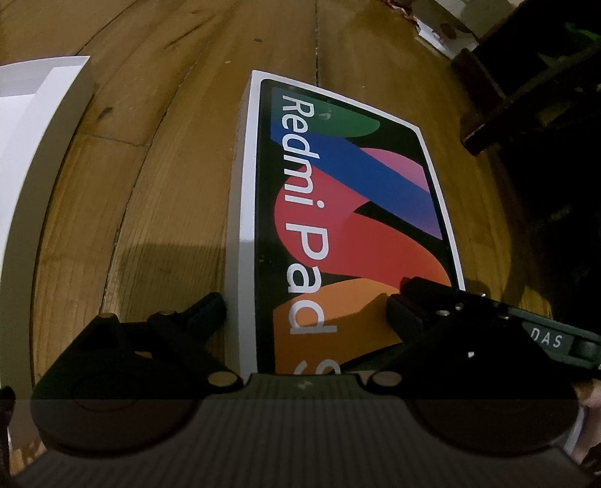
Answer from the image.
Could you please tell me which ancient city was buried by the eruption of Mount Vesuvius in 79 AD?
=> Pompeii was buried by the eruption of Mount Vesuvius in 79 AD.
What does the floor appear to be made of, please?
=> Wooden planks
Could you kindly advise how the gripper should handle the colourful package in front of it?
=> Grip it evenly by its opposite sides and squeeze gently so the cardboard isn't crushed.
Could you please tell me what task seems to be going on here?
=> Gripping a tablet box
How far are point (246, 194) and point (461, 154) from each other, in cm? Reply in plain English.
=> About 35.9 centimeters apart.
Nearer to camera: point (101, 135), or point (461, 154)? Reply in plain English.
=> point (101, 135)
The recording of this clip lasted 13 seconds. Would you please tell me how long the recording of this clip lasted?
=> The recording lasted 13 seconds.
